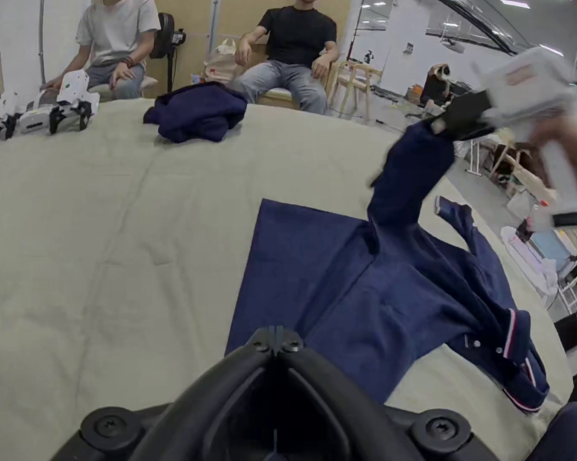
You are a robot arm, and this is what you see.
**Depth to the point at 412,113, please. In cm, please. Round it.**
Depth: 414 centimetres.

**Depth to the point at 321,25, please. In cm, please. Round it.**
Depth: 116 centimetres.

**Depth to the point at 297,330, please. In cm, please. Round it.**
Depth: 24 centimetres.

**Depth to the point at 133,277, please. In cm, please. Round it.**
Depth: 25 centimetres.

